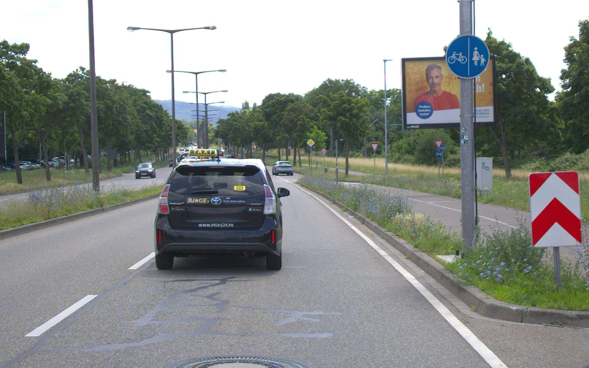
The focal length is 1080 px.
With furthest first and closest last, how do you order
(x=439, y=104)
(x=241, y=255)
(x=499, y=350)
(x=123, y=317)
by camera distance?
(x=439, y=104) > (x=241, y=255) > (x=123, y=317) > (x=499, y=350)

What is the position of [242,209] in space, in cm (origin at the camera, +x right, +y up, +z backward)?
(-66, -32, -1360)

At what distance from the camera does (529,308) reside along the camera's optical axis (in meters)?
10.5

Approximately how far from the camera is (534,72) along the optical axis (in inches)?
3058

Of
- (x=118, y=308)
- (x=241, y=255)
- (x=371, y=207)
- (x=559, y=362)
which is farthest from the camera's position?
(x=371, y=207)

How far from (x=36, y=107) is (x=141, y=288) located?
198 feet

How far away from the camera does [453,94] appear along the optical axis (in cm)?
4287

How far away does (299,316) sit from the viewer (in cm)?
1082

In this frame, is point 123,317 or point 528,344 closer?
point 528,344

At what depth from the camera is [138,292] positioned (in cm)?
1267

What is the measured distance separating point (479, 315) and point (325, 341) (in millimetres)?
2278

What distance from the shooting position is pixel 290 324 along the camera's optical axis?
10309 mm

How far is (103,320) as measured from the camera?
34.2ft

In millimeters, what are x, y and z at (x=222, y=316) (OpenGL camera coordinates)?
(-724, -1315, -10823)

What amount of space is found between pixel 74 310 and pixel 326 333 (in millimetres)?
2877

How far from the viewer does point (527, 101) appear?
262 ft

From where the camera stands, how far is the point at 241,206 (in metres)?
13.5

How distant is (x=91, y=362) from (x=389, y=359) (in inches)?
91.5

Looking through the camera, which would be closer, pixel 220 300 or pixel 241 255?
pixel 220 300

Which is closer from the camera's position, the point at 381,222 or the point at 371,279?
the point at 371,279

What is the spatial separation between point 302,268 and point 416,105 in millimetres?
27759

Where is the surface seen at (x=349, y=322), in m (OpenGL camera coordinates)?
(0.53, -1.32, -10.42)

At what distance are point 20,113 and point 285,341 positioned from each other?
2556 inches
